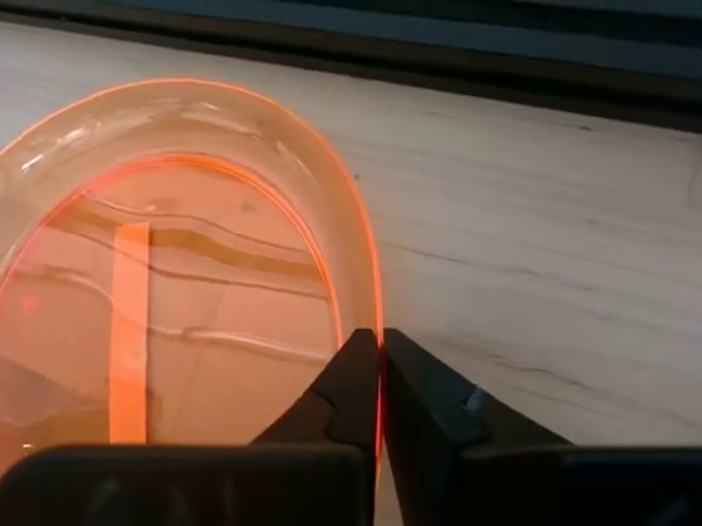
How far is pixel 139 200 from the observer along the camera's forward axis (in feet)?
0.46

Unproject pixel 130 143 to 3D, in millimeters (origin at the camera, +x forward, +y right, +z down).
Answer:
(145, -70, -38)

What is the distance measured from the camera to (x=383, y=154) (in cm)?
12.5

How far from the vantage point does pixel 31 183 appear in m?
0.15

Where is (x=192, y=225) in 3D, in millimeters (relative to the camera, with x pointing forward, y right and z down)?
(135, -46, -11)

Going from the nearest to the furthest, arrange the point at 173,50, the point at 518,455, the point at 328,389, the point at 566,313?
the point at 518,455 → the point at 328,389 → the point at 566,313 → the point at 173,50

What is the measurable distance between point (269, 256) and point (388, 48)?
6.2 cm

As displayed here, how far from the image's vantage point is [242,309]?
0.415 ft

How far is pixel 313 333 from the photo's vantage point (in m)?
0.12

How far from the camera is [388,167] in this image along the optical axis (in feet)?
0.41

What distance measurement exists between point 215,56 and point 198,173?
0.128 ft

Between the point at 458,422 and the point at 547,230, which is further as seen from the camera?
the point at 547,230

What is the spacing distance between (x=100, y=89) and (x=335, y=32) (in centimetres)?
8.7

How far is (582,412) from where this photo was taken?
4.12 inches

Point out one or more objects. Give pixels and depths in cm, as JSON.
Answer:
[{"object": "orange plate", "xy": [151, 292], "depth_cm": 13.4}]

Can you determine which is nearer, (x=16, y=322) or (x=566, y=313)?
(x=566, y=313)

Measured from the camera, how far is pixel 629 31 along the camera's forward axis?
0.348 ft

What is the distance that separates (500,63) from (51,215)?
0.14 metres
